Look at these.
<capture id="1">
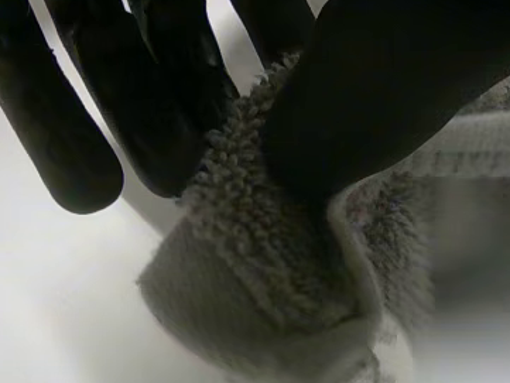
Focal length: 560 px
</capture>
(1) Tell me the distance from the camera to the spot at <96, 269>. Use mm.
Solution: approximately 279 mm
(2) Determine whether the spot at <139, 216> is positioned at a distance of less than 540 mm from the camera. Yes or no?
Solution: yes
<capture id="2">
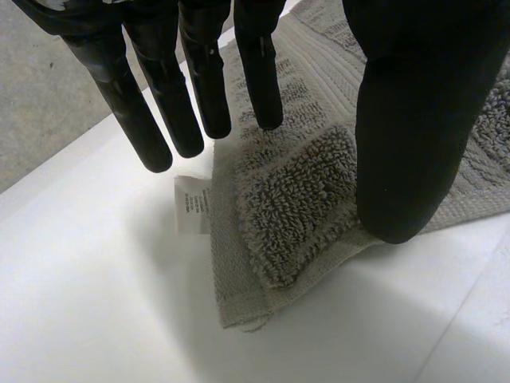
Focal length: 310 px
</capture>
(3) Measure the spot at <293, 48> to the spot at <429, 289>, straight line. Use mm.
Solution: approximately 226 mm
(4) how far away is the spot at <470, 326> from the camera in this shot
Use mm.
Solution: approximately 72 mm
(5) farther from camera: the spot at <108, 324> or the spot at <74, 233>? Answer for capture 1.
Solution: the spot at <74, 233>
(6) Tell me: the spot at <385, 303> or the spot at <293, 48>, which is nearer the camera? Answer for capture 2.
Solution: the spot at <385, 303>
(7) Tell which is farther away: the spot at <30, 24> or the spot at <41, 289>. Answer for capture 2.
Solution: the spot at <30, 24>
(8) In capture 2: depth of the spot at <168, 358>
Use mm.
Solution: approximately 106 mm
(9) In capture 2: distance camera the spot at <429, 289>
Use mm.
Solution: approximately 82 mm
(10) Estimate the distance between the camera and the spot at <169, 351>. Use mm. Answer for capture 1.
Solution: approximately 221 mm
